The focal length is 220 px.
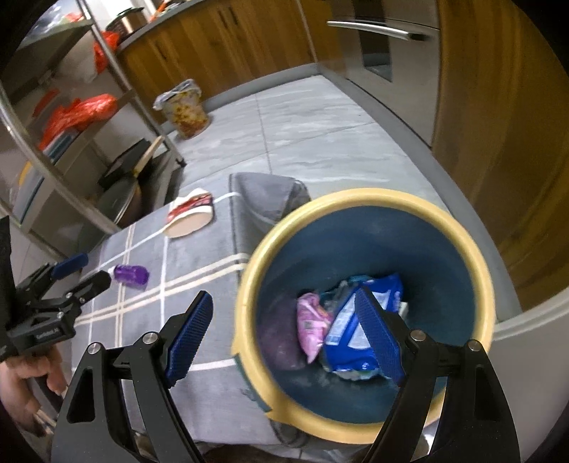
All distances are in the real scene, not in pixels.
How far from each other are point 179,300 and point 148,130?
4.917 feet

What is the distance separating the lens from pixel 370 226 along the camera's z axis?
25.9cm

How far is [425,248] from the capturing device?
0.229 meters

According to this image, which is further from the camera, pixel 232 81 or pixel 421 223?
pixel 232 81

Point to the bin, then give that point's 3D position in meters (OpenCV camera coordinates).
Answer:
[355,197], at (0.079, -0.043, 0.235)

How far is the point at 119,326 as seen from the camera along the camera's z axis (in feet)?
0.899

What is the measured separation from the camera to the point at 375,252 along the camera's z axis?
0.997 ft

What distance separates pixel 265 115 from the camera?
0.955 metres

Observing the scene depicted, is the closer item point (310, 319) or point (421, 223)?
point (421, 223)

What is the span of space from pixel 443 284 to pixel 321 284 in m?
0.196

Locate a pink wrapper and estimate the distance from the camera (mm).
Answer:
[311, 322], 311 mm

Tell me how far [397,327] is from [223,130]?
3.774 ft

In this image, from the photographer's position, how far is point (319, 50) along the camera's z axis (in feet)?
2.905

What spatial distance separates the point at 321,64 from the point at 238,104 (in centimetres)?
56.8

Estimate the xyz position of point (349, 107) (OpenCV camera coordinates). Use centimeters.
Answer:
(28.3, -56.2, 81.5)

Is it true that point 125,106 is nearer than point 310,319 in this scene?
No

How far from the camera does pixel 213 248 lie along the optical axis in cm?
29.4

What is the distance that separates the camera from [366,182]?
22.55 inches

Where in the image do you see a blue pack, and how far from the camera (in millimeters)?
(341, 331), 273 millimeters

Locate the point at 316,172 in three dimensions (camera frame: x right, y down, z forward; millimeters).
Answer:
(95, -193, 647)
